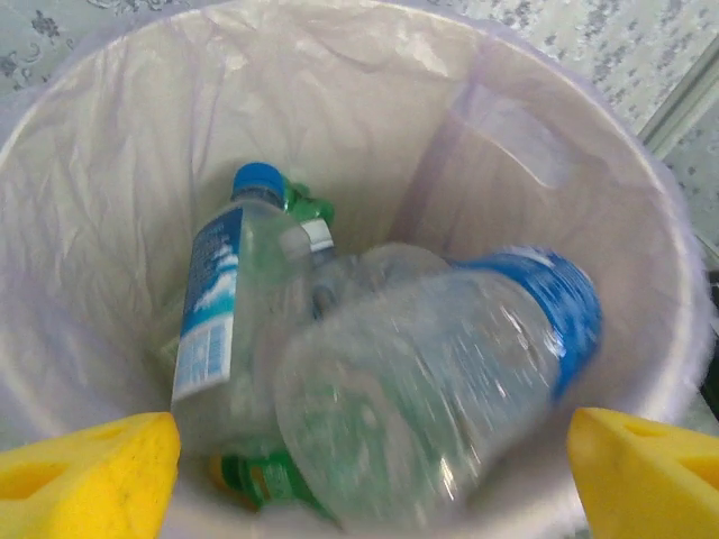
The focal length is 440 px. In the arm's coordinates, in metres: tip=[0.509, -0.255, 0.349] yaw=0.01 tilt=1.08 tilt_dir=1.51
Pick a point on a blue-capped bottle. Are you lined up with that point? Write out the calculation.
Blue-capped bottle: pixel (248, 300)
Where the gripper would land, going straight down: (356, 468)
Offset right in the picture ≈ -0.044 m
Offset up in the picture ≈ 0.078 m
Picture right, in the arm's axes = (cos(yaw), sin(yaw)) = (cos(0.01), sin(0.01)) = (1.000, 0.010)
Picture up, in the arm's axes = (-sin(yaw), cos(yaw)) = (-0.010, 1.000)
Move = offset right × picture right + offset up × picture up = -0.044 × (1.000, 0.010) + 0.078 × (-0.010, 1.000) = (-0.045, 0.078) m
New position = tip + move = (0.509, -0.255) + (-0.045, 0.078) = (0.464, -0.177) m
Length of the move = √((-0.045)² + 0.078²) = 0.090 m
Lined up (within 0.02 m)? 0.090 ≥ 0.02, so no
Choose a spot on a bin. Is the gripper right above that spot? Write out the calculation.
Bin: pixel (451, 140)
Where the gripper would land, going straight down: (356, 468)
Offset right in the picture ≈ 0.064 m
Offset up in the picture ≈ 0.209 m
Picture right, in the arm's axes = (cos(yaw), sin(yaw)) = (cos(0.01), sin(0.01)) = (1.000, 0.010)
Picture up, in the arm's axes = (-sin(yaw), cos(yaw)) = (-0.010, 1.000)
Move = offset right × picture right + offset up × picture up = 0.064 × (1.000, 0.010) + 0.209 × (-0.010, 1.000) = (0.062, 0.210) m
New position = tip + move = (0.509, -0.255) + (0.062, 0.210) = (0.571, -0.045) m
Length of the move = √(0.062² + 0.210²) = 0.219 m
Lined up (within 0.02 m)? 0.219 ≥ 0.02, so no
